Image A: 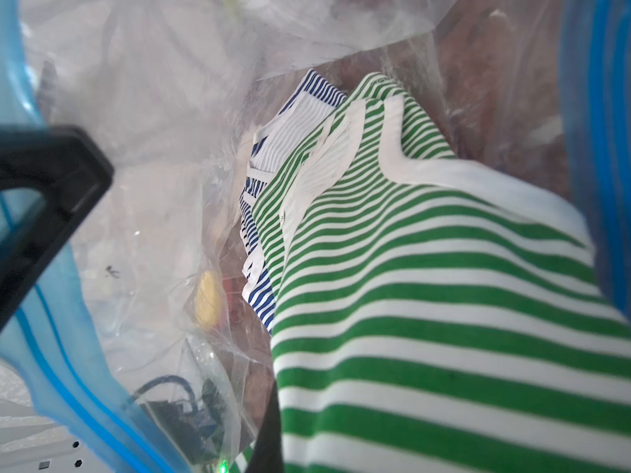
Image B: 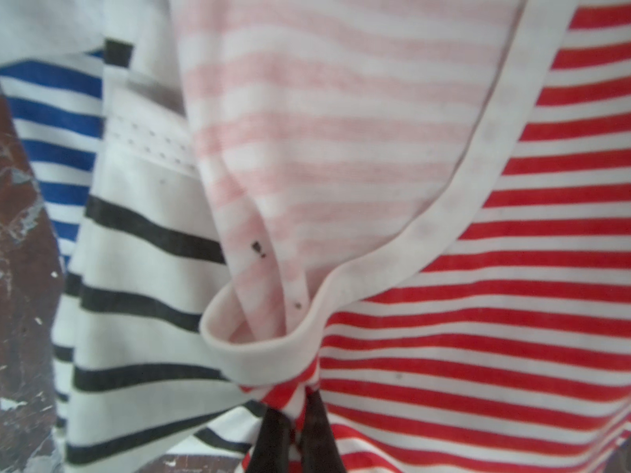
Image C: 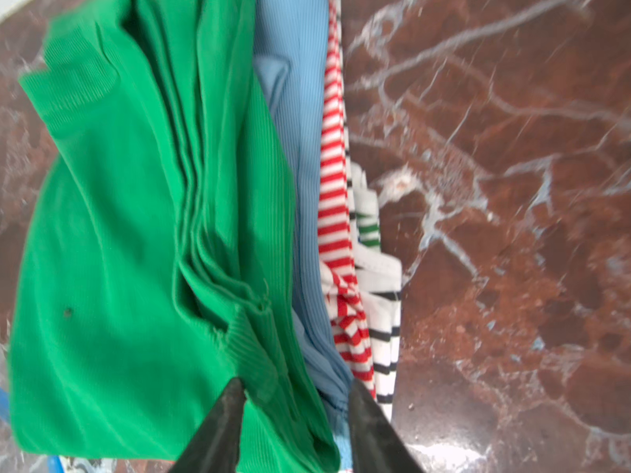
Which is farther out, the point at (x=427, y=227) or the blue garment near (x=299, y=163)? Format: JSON {"answer": "point at (x=427, y=227)"}
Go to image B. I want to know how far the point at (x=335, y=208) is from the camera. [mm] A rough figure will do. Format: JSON {"answer_mm": 70}
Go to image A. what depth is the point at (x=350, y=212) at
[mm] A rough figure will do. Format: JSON {"answer_mm": 147}
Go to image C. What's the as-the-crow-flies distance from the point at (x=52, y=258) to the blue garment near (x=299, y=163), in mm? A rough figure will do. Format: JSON {"answer_mm": 153}
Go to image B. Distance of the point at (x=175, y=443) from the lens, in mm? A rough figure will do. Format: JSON {"answer_mm": 74}
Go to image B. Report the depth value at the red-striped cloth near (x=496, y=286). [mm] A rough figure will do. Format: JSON {"answer_mm": 91}
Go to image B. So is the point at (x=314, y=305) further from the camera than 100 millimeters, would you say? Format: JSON {"answer": false}
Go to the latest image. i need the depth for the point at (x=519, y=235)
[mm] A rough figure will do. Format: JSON {"answer_mm": 168}
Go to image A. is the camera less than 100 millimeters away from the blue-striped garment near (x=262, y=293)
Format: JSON {"answer": false}
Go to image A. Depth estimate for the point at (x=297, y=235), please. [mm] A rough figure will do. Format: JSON {"answer_mm": 165}
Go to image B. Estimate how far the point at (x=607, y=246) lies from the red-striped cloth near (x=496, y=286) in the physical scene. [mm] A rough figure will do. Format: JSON {"answer_mm": 34}
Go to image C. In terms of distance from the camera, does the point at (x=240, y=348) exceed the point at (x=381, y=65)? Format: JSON {"answer": false}
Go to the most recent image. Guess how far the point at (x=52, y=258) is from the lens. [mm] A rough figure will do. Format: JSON {"answer_mm": 142}
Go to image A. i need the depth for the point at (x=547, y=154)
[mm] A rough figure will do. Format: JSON {"answer_mm": 171}
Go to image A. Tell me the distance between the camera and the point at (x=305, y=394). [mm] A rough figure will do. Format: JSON {"answer_mm": 79}
